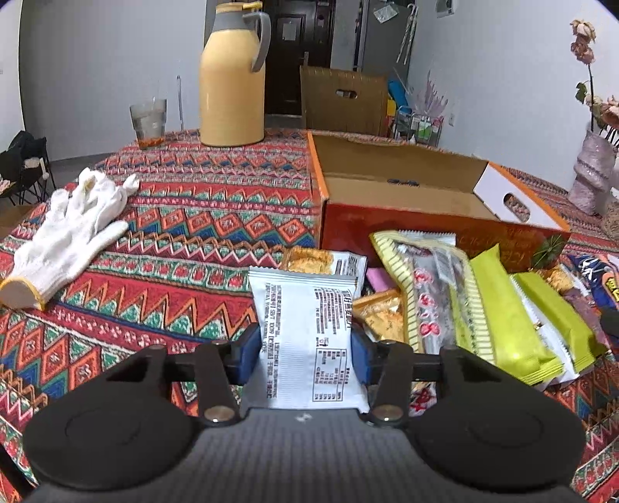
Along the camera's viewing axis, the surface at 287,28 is 3.521 meters out.
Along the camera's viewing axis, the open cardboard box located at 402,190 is 0.426 meters out.
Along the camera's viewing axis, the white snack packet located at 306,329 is 0.135 meters out.
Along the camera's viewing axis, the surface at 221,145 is 0.542 meters out.
